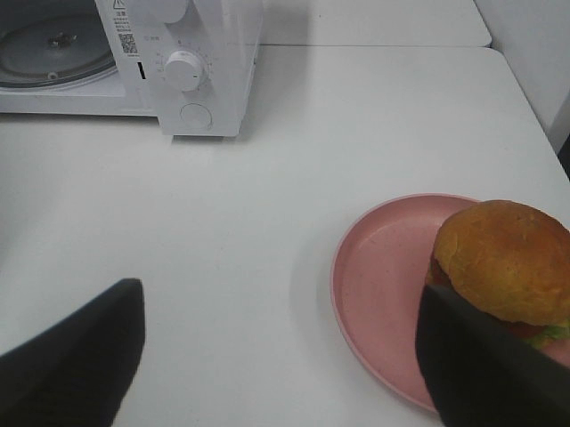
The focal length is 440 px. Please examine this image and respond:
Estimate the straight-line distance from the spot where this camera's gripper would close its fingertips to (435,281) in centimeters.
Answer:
25.1

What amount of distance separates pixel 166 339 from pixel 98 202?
18.5 centimetres

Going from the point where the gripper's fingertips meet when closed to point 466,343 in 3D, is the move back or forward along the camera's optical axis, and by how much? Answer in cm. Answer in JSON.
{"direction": "back", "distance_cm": 2.6}

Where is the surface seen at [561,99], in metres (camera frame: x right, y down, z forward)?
(0.319, -0.114, 0.520)

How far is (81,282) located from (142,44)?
23.6 cm

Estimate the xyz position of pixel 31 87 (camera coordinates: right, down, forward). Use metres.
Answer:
(-0.304, -0.132, 0.539)

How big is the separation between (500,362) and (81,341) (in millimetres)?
77

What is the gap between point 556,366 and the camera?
0.080 meters

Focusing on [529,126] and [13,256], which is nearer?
[13,256]

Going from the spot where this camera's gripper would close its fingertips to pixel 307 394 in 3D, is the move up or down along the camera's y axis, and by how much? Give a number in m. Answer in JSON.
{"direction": "down", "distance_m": 0.116}

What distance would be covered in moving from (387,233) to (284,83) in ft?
0.956

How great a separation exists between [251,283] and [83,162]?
0.262 metres

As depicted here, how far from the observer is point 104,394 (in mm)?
94

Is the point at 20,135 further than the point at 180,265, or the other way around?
the point at 20,135

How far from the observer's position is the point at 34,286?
1.329 feet

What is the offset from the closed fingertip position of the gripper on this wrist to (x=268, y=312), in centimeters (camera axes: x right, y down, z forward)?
(-1.5, 6.7, 26.1)

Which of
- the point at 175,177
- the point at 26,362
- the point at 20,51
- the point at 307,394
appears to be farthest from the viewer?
the point at 20,51

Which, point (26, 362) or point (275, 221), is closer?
point (26, 362)

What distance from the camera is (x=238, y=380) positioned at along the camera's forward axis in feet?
1.128

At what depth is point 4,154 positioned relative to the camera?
20.94 inches

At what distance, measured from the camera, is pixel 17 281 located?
41.0 centimetres

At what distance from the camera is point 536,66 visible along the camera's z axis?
572mm

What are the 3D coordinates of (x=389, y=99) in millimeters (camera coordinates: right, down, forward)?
(137, -129, 585)

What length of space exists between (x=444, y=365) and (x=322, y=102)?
0.509 metres

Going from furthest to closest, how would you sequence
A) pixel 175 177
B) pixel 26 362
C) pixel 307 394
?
pixel 175 177 → pixel 307 394 → pixel 26 362

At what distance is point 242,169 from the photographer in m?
0.505

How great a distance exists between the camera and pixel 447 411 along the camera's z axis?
0.337 ft
